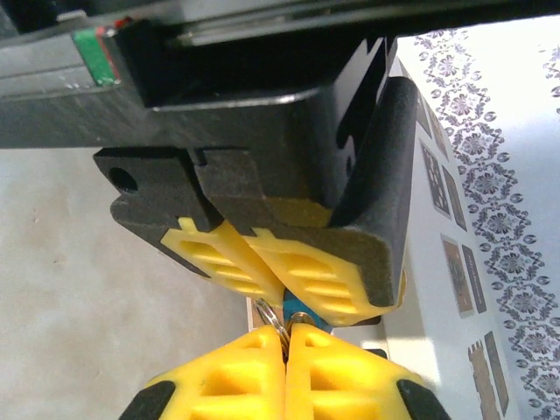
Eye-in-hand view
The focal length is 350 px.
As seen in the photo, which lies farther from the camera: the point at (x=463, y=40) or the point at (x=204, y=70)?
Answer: the point at (x=463, y=40)
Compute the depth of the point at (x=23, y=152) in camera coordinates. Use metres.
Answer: 0.121 meters
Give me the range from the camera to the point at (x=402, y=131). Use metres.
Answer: 0.067 meters
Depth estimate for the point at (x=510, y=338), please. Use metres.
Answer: 0.503 meters
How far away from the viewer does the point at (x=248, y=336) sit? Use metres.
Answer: 0.083 meters
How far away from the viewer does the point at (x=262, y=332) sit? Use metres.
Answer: 0.085 meters
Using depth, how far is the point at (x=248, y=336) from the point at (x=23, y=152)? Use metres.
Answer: 0.106 meters
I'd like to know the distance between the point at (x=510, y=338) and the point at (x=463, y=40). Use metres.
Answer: 0.436 meters
